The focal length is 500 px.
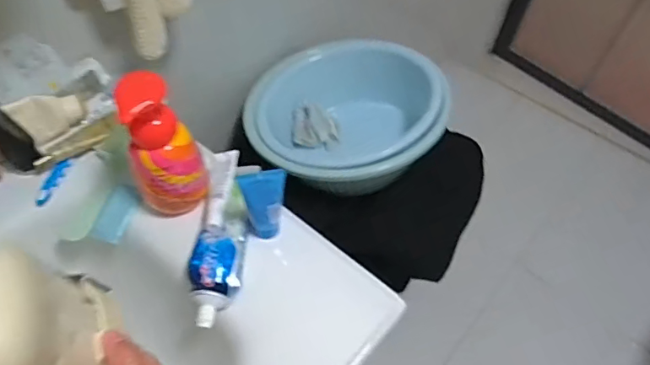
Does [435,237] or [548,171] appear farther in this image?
[548,171]

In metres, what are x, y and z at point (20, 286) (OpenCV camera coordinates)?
(-0.163, 0.056, 0.261)

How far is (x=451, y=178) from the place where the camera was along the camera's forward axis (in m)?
0.908

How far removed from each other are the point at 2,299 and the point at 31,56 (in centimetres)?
42.2

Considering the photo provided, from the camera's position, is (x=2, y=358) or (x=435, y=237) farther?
(x=435, y=237)

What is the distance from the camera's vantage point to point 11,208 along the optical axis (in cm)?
55.5

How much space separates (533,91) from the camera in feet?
5.557

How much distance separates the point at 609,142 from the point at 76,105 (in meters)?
1.575

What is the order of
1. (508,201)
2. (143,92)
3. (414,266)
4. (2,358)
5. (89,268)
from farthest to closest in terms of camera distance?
(508,201) > (414,266) > (89,268) > (143,92) > (2,358)

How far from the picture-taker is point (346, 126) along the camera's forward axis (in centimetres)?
100.8

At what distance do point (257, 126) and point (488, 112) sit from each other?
116.3 cm

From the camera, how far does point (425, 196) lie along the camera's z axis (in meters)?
0.910

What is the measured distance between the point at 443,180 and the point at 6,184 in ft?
2.209

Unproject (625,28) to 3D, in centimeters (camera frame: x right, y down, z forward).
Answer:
(90.4, -46.5, 155.9)

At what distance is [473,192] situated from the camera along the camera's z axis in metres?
0.907

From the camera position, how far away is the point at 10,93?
1.859 ft

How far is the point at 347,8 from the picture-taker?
1318 mm

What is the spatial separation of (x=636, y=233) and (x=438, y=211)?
1.012m

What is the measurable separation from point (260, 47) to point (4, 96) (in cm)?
77.4

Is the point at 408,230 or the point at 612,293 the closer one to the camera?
the point at 408,230

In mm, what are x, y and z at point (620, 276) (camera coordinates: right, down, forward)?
(928, 298, 1600)

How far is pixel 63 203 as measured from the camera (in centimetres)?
54.3

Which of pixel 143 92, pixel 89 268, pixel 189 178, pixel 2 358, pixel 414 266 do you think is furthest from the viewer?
pixel 414 266
